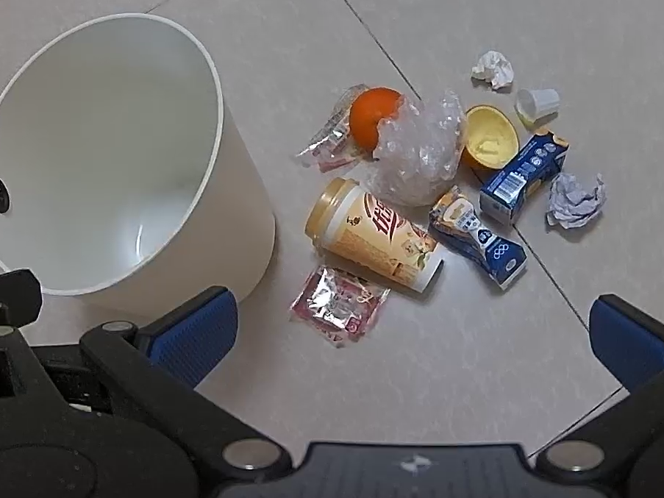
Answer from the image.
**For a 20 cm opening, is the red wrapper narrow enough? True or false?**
True

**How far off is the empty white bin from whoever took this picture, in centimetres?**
43

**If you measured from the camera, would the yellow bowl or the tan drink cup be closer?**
tan drink cup

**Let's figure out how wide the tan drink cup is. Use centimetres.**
7

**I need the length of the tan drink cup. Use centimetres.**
14

